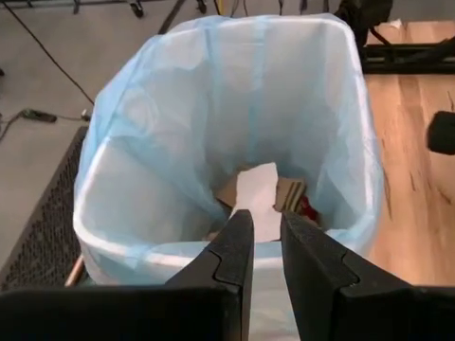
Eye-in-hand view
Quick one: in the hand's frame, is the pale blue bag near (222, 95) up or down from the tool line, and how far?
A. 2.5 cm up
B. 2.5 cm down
A
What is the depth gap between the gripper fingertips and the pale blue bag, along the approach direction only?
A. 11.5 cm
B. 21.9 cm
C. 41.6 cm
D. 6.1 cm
B
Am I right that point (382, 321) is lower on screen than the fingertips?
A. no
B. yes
B
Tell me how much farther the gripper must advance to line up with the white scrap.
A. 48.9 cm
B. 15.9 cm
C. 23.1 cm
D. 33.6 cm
C
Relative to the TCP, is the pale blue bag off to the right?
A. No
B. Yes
A
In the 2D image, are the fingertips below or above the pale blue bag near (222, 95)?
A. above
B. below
B
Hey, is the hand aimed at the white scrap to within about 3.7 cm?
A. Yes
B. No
B
